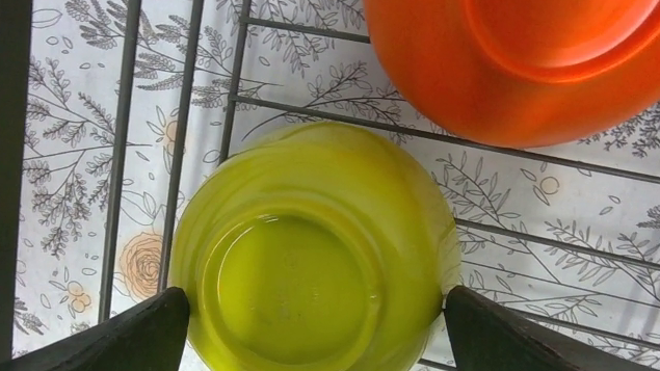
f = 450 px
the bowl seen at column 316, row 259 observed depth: 135 millimeters
